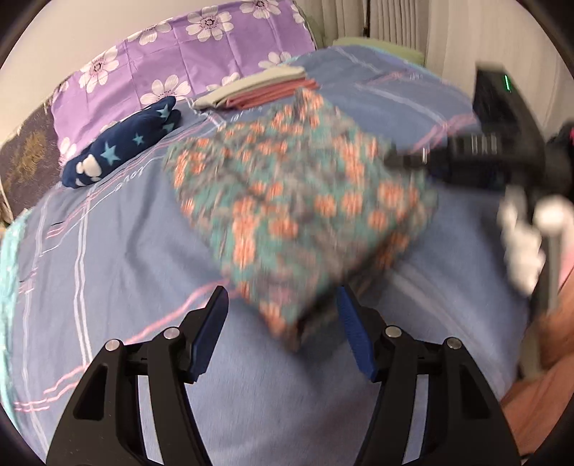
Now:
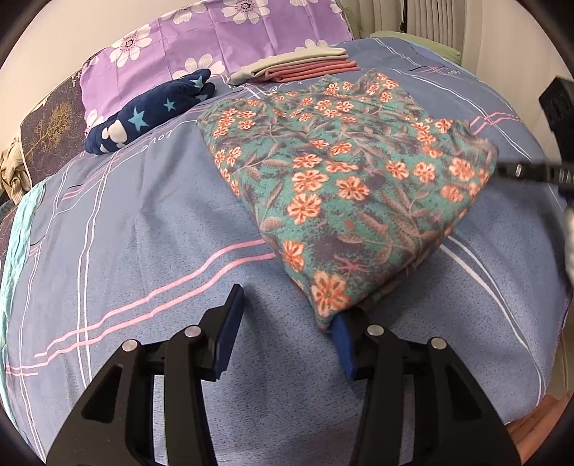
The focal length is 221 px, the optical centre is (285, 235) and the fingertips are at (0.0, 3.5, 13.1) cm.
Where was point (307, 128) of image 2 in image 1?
[249, 169]
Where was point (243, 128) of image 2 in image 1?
[195, 174]
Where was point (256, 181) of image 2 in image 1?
[209, 232]
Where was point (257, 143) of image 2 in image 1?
[206, 192]
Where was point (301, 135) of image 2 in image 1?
[243, 177]
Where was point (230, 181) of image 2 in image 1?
[193, 228]
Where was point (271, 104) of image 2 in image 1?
[221, 143]
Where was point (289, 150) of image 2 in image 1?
[230, 196]
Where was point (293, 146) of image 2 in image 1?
[234, 192]
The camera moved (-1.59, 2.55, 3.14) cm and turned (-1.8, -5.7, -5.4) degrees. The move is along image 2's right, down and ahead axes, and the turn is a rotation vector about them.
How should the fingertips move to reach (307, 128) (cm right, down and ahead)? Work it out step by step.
Same point in image 1: (249, 169)
Lens distortion: too large to triangulate
Estimated depth ≈ 18.4 cm
Right of the camera ≈ 2.0 cm
Down from the camera ≈ -9.7 cm
From the fingertips = (right, down, depth) - fingertips = (2.0, -9.7, 18.4) - (0.0, 3.5, 13.1) = (2.0, -13.2, 5.3) cm
Between the fingers? no
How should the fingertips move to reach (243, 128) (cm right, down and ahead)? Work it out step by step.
Same point in image 1: (195, 174)
Lens distortion: too large to triangulate
Estimated depth ≈ 20.0 cm
Right of the camera ≈ -4.1 cm
Down from the camera ≈ -10.7 cm
From the fingertips = (right, down, depth) - fingertips = (-4.1, -10.7, 20.0) - (0.0, 3.5, 13.1) = (-4.1, -14.2, 6.9) cm
Between the fingers? no
